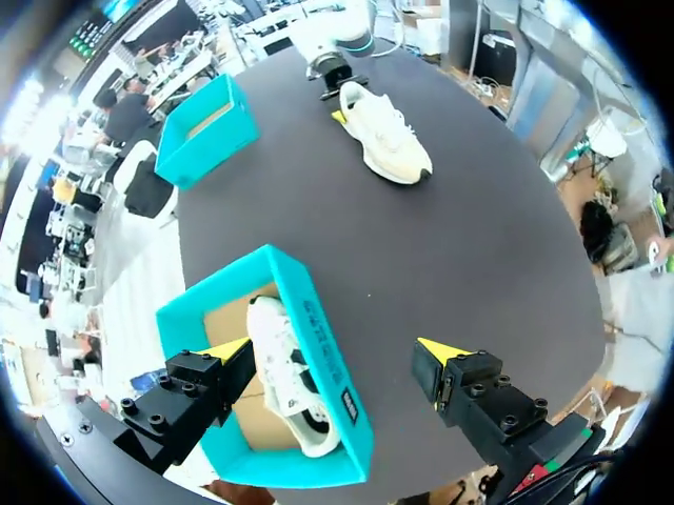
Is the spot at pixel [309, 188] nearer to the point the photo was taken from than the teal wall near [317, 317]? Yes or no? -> No
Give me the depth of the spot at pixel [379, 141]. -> Approx. 37.5 cm
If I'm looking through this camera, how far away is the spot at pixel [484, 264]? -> Approx. 35.1 cm
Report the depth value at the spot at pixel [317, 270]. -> Approx. 42.0 cm
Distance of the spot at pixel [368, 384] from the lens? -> Approx. 35.0 cm
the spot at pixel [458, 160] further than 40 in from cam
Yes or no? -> No
